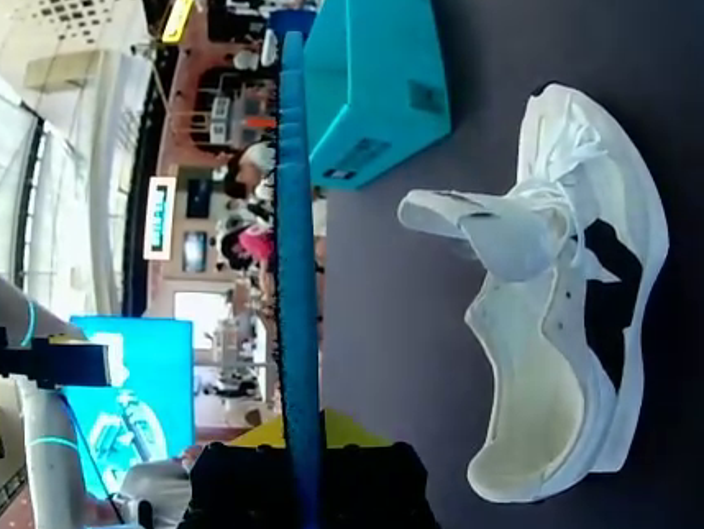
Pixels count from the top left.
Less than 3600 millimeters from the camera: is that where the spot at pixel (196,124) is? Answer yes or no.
No.

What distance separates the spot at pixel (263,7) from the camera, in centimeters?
About 374.6 centimeters.

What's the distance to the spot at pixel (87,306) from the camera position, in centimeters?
About 456.9 centimeters.

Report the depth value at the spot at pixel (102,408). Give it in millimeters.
About 1128 millimeters.

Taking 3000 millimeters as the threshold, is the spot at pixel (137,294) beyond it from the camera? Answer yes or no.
Yes.

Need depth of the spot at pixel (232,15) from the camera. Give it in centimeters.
About 449.8 centimeters.

